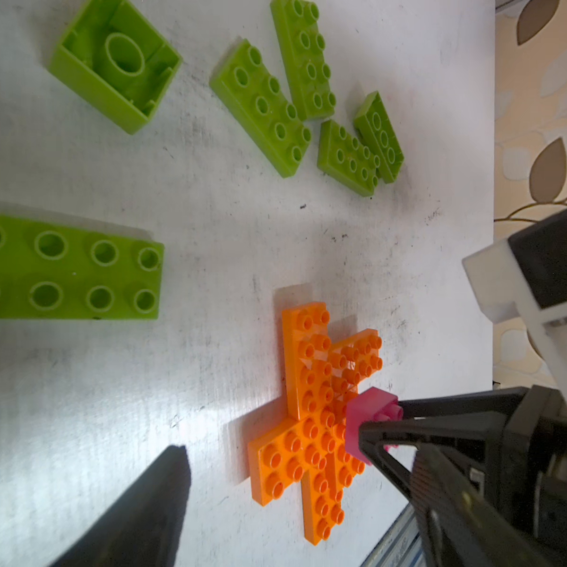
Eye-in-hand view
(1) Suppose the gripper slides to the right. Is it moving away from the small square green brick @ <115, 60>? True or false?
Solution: True
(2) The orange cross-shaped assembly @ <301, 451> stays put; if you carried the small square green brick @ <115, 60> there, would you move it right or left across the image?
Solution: right
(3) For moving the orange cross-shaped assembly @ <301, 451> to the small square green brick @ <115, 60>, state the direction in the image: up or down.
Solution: up
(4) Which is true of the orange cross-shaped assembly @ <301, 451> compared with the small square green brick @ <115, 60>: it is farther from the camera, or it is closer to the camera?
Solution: farther
